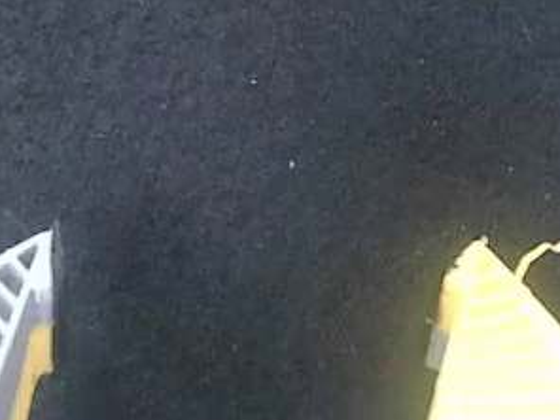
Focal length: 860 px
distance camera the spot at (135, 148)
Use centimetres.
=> 15.8
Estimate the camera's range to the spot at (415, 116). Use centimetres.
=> 18.0
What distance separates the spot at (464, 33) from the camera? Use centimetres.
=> 18.7
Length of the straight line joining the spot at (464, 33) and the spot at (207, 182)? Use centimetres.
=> 6.6
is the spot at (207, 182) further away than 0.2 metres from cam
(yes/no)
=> no
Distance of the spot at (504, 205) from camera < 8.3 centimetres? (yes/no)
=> no
